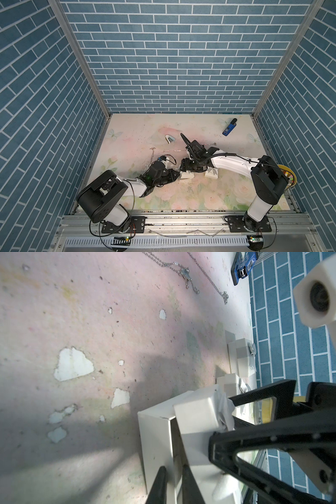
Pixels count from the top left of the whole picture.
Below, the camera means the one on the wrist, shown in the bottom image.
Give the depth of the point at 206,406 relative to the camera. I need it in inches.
Approx. 3.3 in.
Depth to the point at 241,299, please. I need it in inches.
Approx. 17.4 in.
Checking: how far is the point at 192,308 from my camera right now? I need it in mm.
Approx. 197 mm.
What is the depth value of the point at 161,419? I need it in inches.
Approx. 3.6 in.
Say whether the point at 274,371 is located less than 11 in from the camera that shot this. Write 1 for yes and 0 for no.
0
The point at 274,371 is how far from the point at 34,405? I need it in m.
Approx. 0.691 m.
